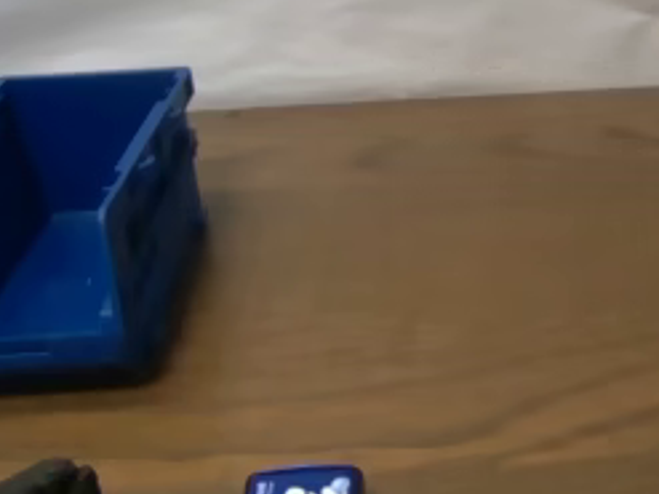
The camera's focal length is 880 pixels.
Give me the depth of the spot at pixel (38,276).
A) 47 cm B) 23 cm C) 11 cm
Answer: A
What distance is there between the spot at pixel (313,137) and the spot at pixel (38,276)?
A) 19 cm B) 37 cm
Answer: A
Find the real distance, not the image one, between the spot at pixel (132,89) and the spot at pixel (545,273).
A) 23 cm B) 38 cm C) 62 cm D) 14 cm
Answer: A
